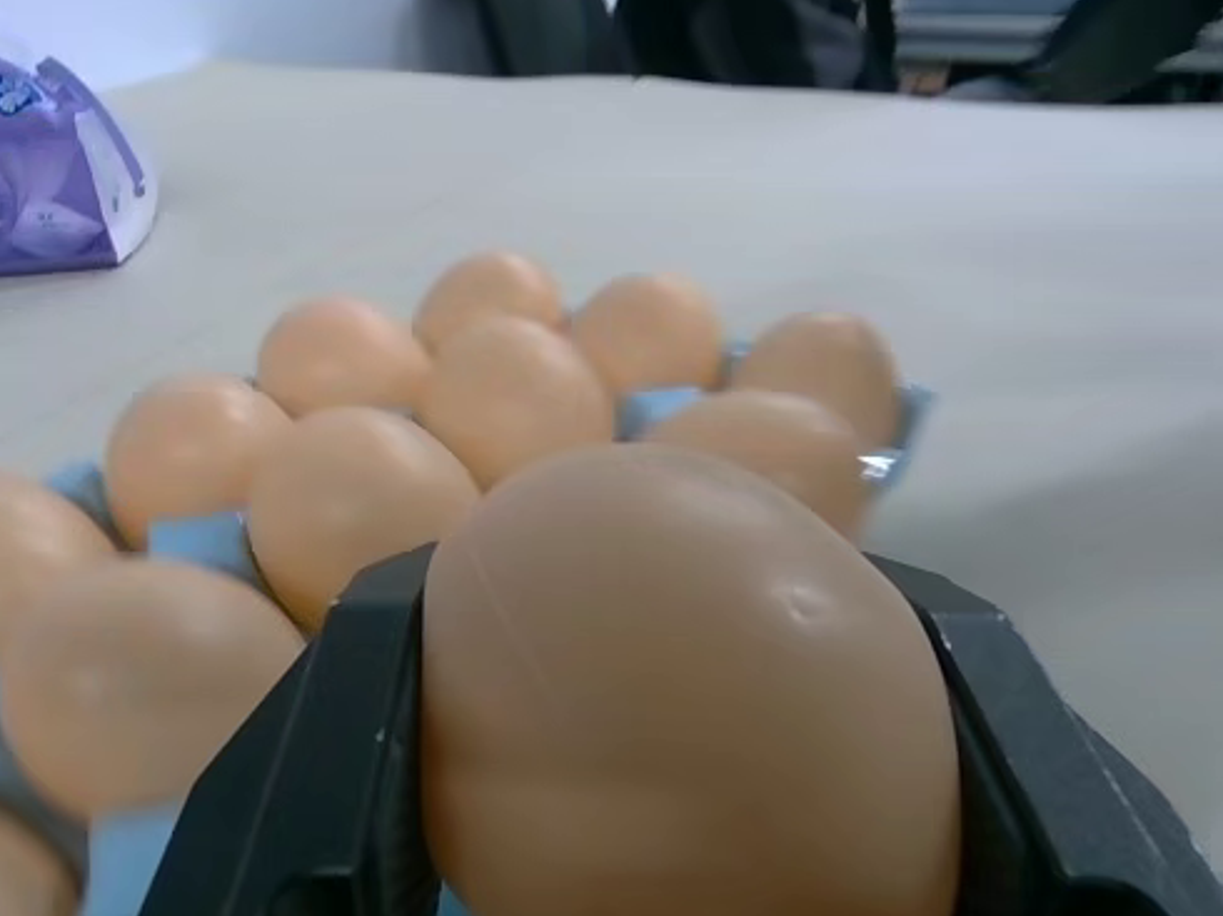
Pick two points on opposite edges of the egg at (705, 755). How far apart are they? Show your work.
Actual span ≈ 3.7 cm
Endpoints: (423, 755), (954, 755)
Apparent span = 954 - 423 = 531 px
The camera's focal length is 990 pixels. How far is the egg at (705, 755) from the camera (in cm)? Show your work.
Distance from the camera = focal length × actual span / apparent span = 990 × 3.7 / 531 = 6.9 cm
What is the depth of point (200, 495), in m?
0.171
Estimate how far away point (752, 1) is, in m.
0.948
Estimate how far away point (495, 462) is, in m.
0.187
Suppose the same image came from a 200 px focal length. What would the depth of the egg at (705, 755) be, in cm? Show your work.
Distance from the camera = focal length × actual span / apparent span = 200 × 3.7 / 531 = 1.4 cm
